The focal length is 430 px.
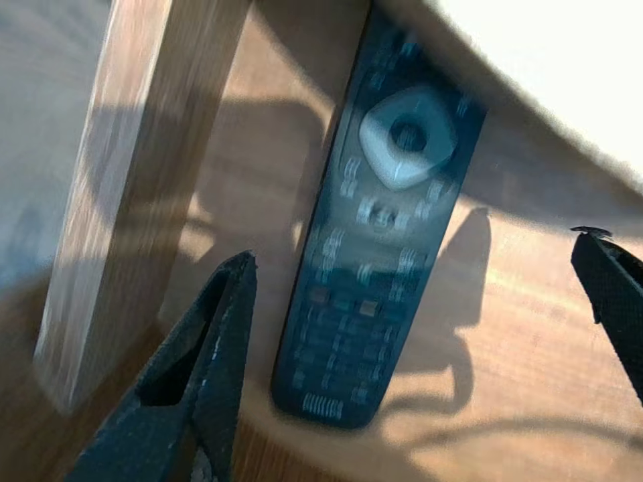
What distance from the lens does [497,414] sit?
19.9 centimetres

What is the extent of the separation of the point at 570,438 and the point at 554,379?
3.4 centimetres

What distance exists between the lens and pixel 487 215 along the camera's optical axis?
6.93 inches

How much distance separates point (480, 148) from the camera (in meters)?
0.17

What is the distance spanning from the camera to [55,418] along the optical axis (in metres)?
0.13

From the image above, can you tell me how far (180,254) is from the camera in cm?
19.0

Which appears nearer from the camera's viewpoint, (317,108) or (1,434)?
(1,434)

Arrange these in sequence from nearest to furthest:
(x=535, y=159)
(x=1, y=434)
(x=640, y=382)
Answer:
(x=640, y=382) → (x=1, y=434) → (x=535, y=159)

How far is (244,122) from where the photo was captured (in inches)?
6.82

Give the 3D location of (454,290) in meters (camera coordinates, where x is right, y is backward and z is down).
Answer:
(0.058, -0.185, 0.022)

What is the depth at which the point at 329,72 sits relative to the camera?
0.547ft

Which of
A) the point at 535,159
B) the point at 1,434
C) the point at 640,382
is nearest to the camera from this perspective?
the point at 640,382

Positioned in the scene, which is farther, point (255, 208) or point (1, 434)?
point (255, 208)

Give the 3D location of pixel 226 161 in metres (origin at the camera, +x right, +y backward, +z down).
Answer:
(-0.039, -0.178, -0.032)

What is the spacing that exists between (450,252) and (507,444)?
101mm

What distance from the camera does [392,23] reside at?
139 millimetres

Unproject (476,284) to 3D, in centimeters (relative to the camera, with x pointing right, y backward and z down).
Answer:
(6.7, -18.4, 1.9)

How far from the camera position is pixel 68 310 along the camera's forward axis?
0.409 ft

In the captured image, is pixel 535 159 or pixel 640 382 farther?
pixel 535 159

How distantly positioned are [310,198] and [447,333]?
0.279 feet

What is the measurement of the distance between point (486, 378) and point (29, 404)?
0.573ft

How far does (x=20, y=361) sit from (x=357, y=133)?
0.414ft
